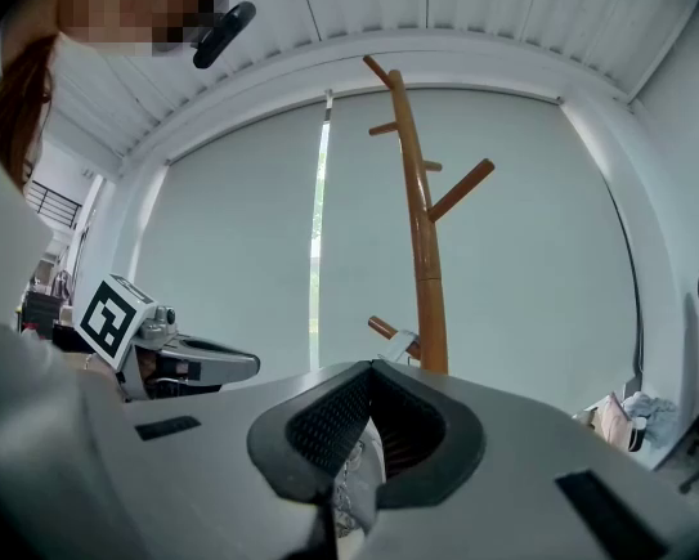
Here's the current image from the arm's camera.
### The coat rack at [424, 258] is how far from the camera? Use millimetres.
226

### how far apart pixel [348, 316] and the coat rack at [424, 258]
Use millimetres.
539

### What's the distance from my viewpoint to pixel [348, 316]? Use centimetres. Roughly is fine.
73

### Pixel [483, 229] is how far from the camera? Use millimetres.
665

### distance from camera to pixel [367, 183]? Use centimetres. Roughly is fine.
80

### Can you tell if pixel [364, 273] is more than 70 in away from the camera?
no

